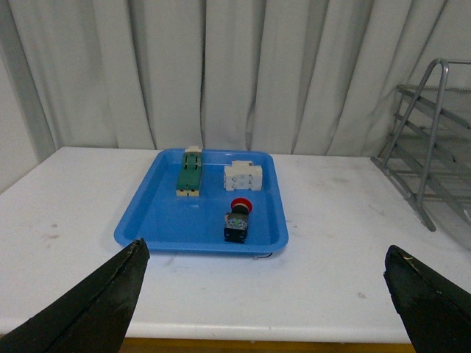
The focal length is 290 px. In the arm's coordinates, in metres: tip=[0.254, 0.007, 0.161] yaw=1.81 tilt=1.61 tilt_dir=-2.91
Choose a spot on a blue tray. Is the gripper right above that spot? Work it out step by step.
Blue tray: at (184, 220)
Going straight down, the gripper lands: below the image
Error right in the image ≈ -0.088 m
Error up in the image ≈ 0.346 m
Image right, in the arm's axes = (cos(yaw), sin(yaw)) = (cos(1.81), sin(1.81)) = (-0.237, 0.972)
Image up, in the arm's axes = (-sin(yaw), cos(yaw)) = (-0.972, -0.237)
Move = error right × image right + error up × image up = -0.088 × (-0.237, 0.972) + 0.346 × (-0.972, -0.237) = (-0.315, -0.168) m
Goal = tip + move = (0.254, 0.007) + (-0.315, -0.168) = (-0.061, -0.161) m
Length of the move = √((-0.315)² + (-0.168)²) = 0.357 m
Lined up (within 0.02 m)? 0.357 ≥ 0.02, so no
